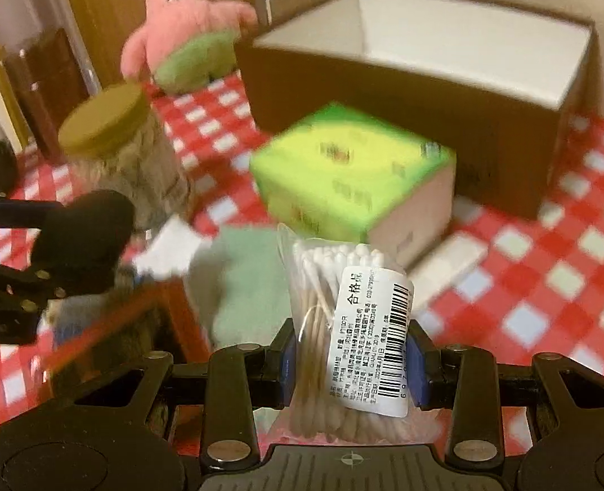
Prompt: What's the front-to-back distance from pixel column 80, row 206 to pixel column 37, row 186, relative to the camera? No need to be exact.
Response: 32 cm

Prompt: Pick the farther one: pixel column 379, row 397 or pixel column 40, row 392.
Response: Pixel column 40, row 392

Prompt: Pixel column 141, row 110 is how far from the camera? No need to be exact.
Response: 33 cm

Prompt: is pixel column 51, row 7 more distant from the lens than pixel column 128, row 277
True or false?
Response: True

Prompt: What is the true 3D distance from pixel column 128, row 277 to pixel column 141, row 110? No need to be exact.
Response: 14 cm

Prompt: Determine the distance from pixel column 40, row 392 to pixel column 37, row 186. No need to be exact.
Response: 38 cm

